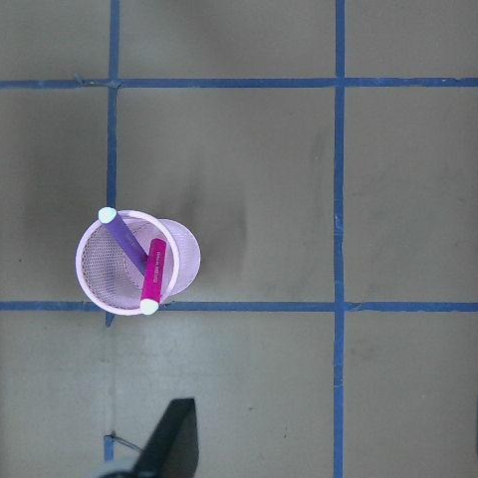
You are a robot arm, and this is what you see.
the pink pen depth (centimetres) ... 39.0
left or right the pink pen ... left
